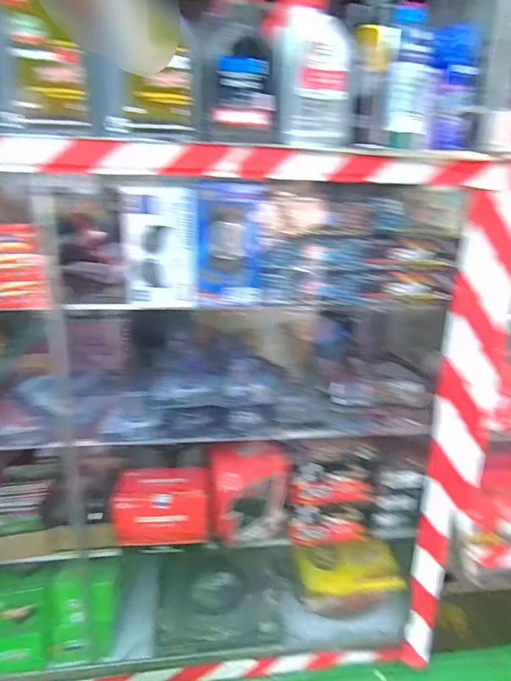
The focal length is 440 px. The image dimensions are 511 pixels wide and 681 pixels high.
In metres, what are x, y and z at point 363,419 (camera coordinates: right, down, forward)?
(0.200, 0.146, 0.809)

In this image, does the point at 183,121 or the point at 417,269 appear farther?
the point at 417,269

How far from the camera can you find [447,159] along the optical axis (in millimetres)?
671

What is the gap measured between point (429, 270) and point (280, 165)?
301 mm

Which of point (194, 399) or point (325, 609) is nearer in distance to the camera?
point (194, 399)

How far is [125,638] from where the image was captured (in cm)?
93.2

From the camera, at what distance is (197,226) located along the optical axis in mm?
670

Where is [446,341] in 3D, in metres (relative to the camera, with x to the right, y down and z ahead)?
(0.336, 0.002, 0.773)

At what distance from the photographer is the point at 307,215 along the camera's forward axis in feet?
2.246

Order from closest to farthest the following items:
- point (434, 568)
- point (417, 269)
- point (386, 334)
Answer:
point (417, 269)
point (434, 568)
point (386, 334)

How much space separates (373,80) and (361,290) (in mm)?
306

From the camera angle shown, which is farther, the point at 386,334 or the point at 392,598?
the point at 386,334

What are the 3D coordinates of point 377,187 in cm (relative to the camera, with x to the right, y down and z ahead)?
(18.7, -23.4, 67.3)

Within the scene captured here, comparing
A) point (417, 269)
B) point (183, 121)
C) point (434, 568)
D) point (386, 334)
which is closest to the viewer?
point (183, 121)

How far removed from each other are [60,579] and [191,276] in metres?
0.646

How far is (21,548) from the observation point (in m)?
0.816

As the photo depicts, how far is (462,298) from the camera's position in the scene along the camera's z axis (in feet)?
2.445

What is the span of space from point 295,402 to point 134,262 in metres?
0.382

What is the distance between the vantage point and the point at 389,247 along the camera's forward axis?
0.711 meters

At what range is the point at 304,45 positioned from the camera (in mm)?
612

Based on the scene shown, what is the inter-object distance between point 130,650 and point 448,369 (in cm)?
86.0

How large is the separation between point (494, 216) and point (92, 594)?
99.6 cm

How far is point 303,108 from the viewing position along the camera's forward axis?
2.113 feet
